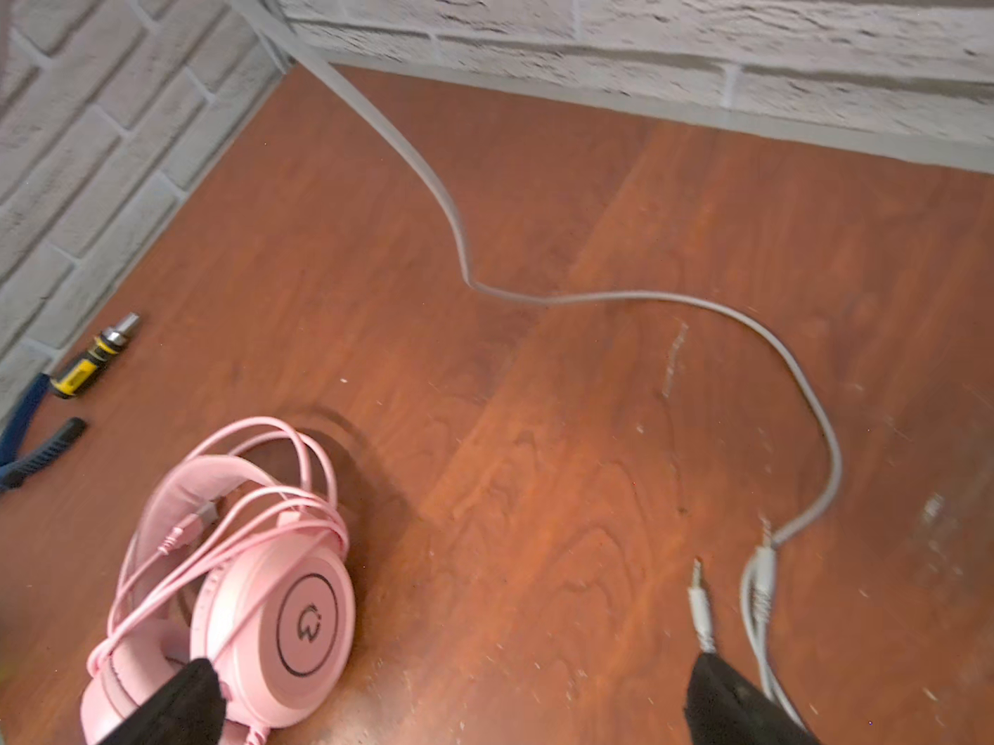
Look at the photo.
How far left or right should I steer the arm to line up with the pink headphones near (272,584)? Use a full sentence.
Taken left-right from the claw, the pink headphones near (272,584) are located 9.2 centimetres to the left.
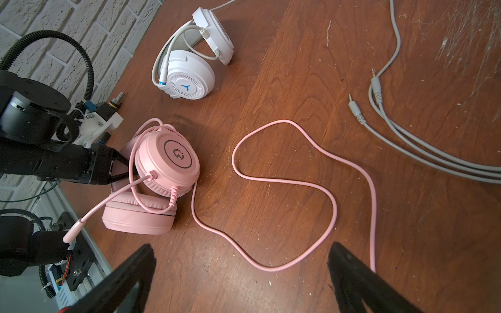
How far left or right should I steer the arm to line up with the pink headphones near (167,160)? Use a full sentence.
Taken left-right from the claw, the pink headphones near (167,160) are located 9.9 centimetres to the left.
